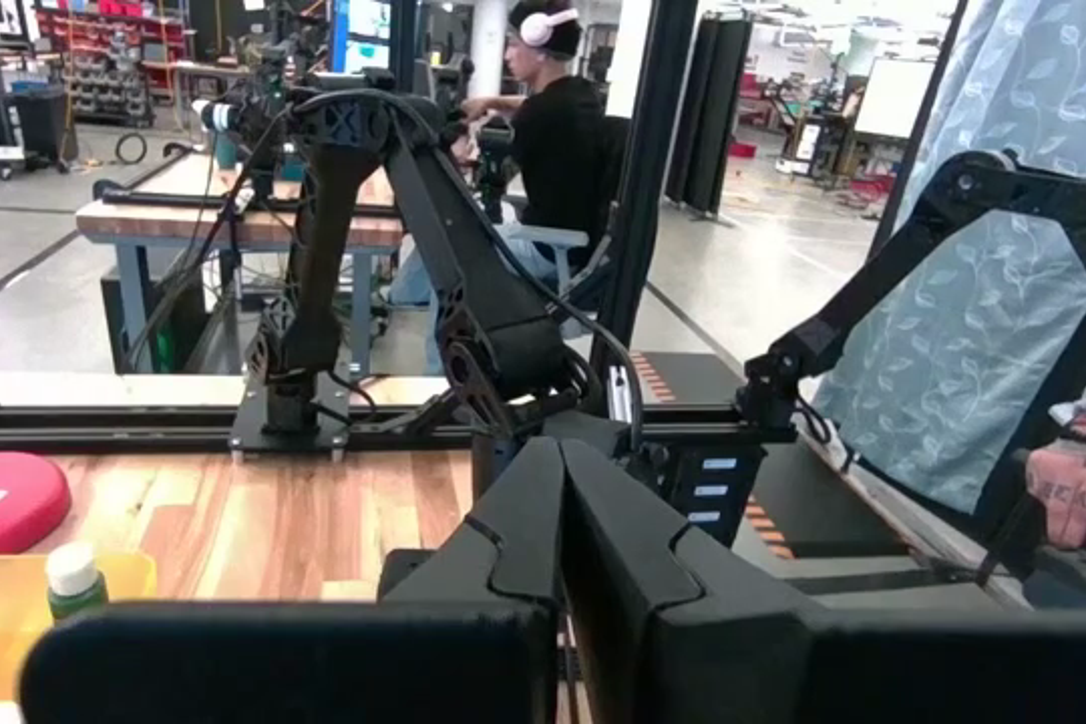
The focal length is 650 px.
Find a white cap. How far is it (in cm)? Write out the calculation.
Position in the image: (73, 562)
Edge pixels: (66, 543), (76, 595)
Span in pixels = sqrt((76 - 66)^2 + (595 - 543)^2) = 53 px
Actual span: about 3.4 cm
Distance = focal length * actual span / span in pixels = 650 * 3.4 / 53 = 41.7 cm
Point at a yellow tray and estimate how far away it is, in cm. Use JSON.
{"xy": [5, 582], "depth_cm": 47.0}
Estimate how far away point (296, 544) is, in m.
0.60
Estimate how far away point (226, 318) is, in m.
2.65
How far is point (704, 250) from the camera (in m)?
4.67
